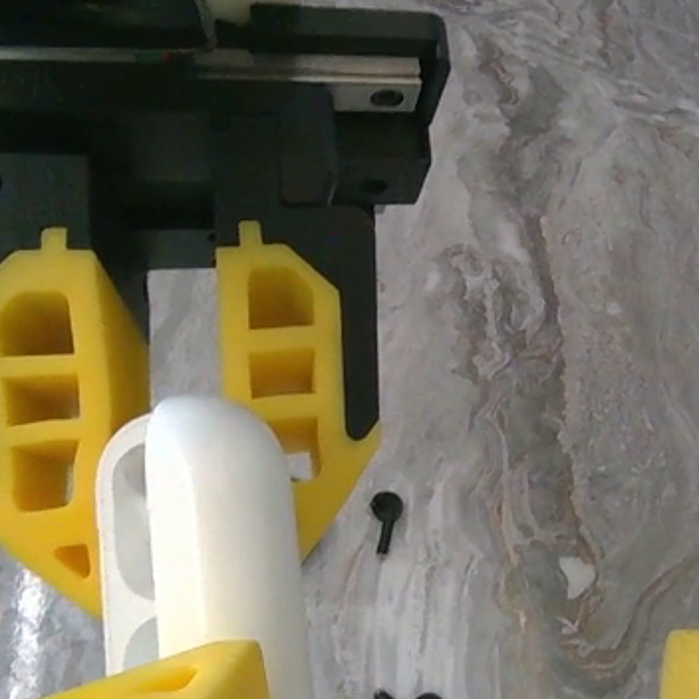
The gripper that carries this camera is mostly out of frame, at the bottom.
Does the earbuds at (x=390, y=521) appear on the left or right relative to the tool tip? left
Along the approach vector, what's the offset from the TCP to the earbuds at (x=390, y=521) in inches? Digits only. 10.0
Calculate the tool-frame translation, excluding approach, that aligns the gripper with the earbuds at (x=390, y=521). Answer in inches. left by 1.3 and down by 6.2
